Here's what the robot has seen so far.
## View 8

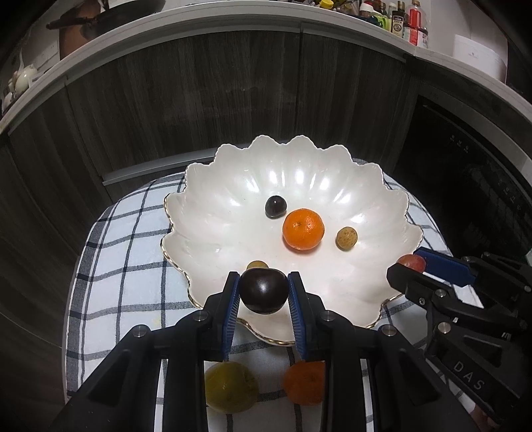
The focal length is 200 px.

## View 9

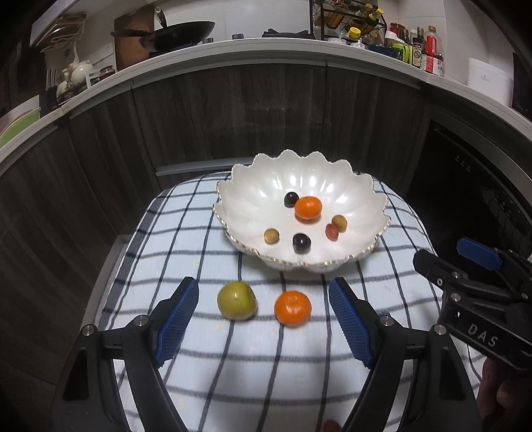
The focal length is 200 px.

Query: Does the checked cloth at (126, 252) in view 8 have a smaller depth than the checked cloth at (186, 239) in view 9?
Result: yes
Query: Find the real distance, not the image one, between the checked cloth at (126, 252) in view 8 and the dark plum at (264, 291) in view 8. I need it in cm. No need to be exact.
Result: 23 cm
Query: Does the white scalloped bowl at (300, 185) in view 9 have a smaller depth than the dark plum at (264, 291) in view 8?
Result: no
